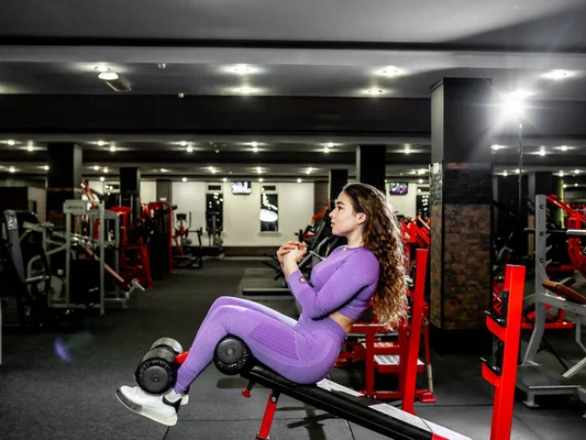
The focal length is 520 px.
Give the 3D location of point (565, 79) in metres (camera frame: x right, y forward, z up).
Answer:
(3.04, 5.71, 1.56)

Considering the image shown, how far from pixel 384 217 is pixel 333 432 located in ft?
5.03

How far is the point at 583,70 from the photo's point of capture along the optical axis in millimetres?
5126

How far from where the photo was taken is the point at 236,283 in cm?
1072

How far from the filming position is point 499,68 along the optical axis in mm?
4987

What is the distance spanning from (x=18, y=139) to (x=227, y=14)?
21.6ft

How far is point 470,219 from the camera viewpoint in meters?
5.13

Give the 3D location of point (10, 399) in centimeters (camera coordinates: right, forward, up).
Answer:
(-197, 367, -126)

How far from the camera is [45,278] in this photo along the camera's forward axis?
230 inches

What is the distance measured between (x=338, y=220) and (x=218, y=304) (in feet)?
2.16

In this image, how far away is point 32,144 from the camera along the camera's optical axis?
36.1 feet

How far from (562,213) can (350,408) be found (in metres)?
15.3

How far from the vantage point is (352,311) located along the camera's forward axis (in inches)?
87.1

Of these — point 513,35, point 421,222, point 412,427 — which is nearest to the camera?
point 412,427

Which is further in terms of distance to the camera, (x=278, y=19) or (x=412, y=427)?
(x=278, y=19)

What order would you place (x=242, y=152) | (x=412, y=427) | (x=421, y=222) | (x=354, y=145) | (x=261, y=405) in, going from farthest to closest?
(x=242, y=152), (x=354, y=145), (x=421, y=222), (x=261, y=405), (x=412, y=427)

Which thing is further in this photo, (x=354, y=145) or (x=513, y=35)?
(x=354, y=145)

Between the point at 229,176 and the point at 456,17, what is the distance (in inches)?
607

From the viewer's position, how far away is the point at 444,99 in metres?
5.23

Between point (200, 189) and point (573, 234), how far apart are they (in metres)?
17.6

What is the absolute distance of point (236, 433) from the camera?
3083mm

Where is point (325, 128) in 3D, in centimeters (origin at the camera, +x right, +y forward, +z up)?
(51, 793, 141)

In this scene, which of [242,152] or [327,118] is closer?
[327,118]
